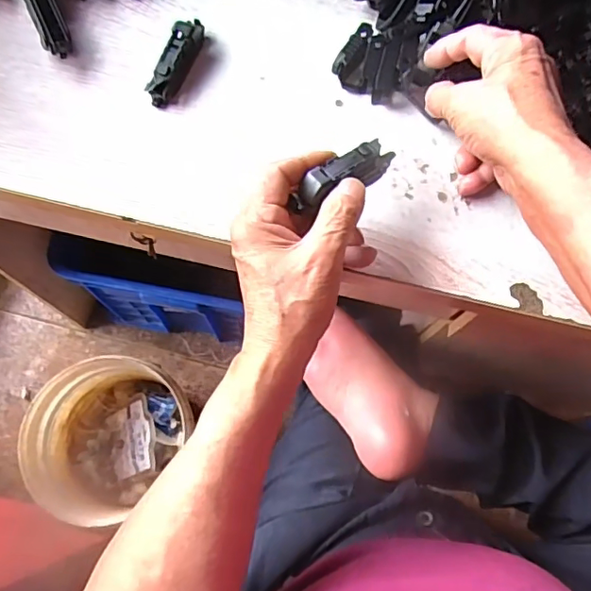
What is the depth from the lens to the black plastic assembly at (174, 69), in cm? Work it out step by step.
Opposite edges: (195, 19), (155, 107)
Actual span across the line of sight ≈ 7.6 cm
Span in the image = √((195 - 155)² + (107 - 19)²) = 97 px
Focal length ≈ 530 px
Distance from the camera = focal length · actual span / span in the image = 530 · 7.6 / 97 = 41.5 cm
